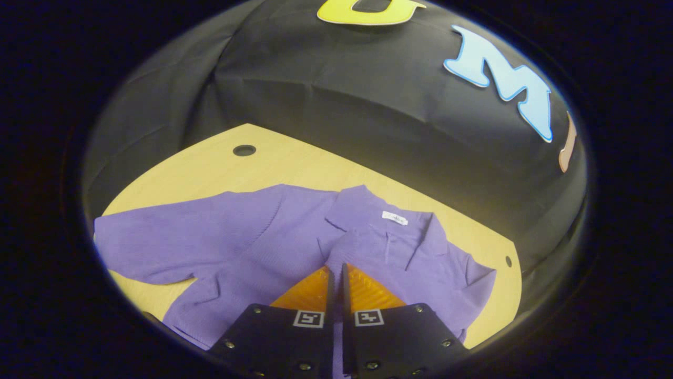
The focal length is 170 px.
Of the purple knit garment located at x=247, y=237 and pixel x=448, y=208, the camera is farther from pixel x=448, y=208.
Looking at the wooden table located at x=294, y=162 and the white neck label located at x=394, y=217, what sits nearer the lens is the white neck label.
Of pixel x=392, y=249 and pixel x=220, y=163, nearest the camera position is pixel x=392, y=249.
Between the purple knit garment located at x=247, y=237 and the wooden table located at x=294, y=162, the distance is 0.208 metres.
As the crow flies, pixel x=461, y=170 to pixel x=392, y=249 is 0.288 metres.
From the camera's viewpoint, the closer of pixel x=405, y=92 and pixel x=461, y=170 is pixel x=405, y=92.
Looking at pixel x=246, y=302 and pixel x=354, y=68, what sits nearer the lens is pixel x=246, y=302.
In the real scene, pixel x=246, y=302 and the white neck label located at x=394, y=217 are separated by 0.260 metres, point to point.
